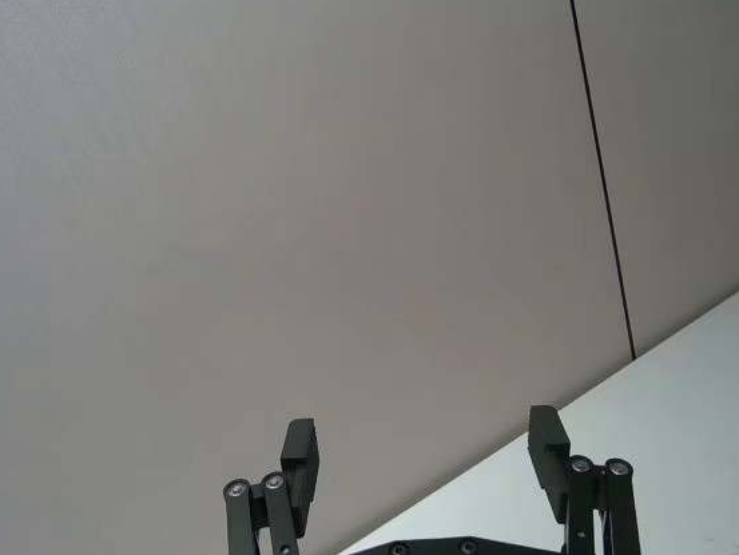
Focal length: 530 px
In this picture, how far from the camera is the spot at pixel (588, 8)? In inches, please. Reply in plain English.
About 16.3 inches from the camera.
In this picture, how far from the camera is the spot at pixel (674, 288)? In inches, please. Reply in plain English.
About 20.2 inches from the camera.
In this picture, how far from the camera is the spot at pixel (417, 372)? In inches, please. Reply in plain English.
About 15.9 inches from the camera.
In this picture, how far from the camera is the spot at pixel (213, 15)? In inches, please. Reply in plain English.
About 12.0 inches from the camera.
